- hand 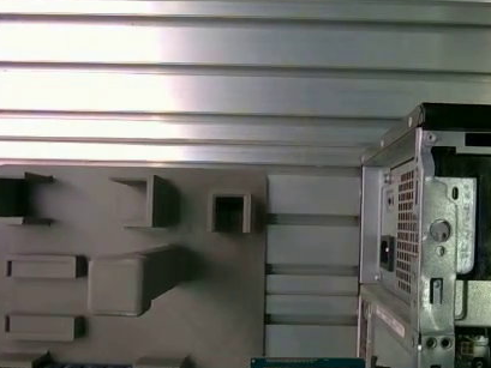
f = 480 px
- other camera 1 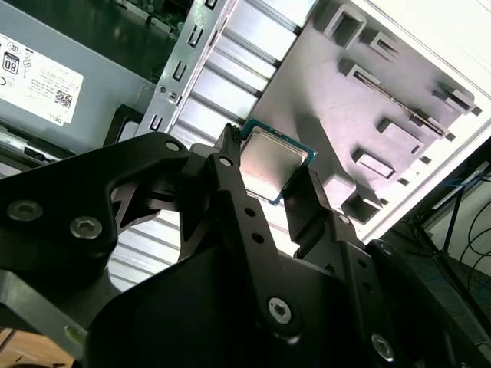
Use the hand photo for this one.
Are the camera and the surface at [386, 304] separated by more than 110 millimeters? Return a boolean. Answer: true
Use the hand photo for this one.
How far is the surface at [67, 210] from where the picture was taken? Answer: The surface at [67, 210] lies at roughly 389 millimeters from the camera.
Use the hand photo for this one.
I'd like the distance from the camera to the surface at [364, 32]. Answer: The depth of the surface at [364, 32] is 386 millimeters.
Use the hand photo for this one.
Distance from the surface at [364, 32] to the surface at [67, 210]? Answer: The segment joining the surface at [67, 210] and the surface at [364, 32] has a length of 278 millimeters.
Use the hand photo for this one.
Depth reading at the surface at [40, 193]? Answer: In camera coordinates, the surface at [40, 193] has a depth of 392 millimeters.
